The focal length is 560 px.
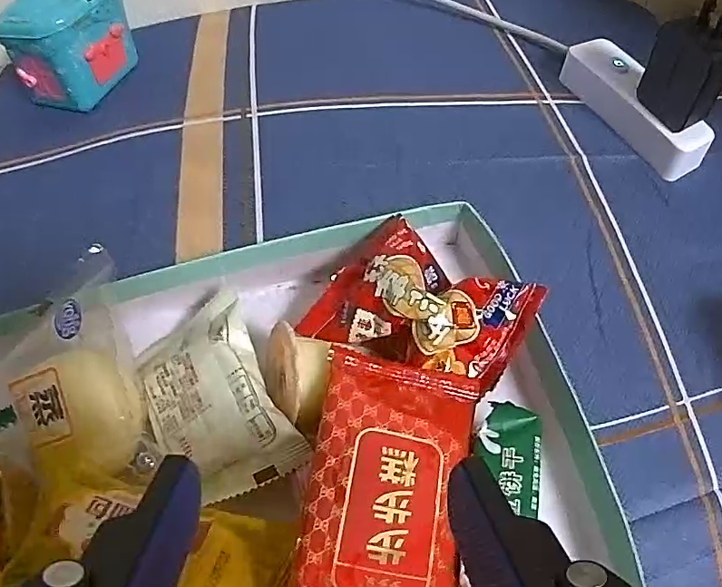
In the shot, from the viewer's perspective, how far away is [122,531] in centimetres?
8.2

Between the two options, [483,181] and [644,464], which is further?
[483,181]

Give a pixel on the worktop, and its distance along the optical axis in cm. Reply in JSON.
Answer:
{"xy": [400, 117], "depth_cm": 33.9}

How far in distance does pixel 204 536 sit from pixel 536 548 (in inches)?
4.16

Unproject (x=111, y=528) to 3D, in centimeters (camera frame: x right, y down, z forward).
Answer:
(-4.2, 4.0, 8.2)

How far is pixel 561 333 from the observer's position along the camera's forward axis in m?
0.26

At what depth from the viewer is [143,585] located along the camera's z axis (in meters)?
0.07

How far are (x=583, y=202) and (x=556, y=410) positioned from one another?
0.14 m

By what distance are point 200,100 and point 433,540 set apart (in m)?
0.31

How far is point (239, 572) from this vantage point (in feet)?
0.49

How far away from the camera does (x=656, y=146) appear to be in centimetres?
31.8

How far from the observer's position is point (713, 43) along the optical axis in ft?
0.84

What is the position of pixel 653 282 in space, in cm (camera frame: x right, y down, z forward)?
(16.2, -0.7, 27.8)

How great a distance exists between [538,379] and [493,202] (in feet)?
0.37

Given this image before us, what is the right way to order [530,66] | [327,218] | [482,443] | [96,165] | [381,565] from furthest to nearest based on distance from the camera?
1. [530,66]
2. [96,165]
3. [327,218]
4. [482,443]
5. [381,565]

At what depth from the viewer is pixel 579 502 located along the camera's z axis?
20.8cm

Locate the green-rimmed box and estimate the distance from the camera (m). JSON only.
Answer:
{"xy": [572, 407], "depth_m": 0.213}

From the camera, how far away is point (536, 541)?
0.09m

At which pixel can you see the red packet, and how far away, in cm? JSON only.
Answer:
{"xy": [382, 498], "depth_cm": 17.4}

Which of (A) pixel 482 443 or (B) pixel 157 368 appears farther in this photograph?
(B) pixel 157 368
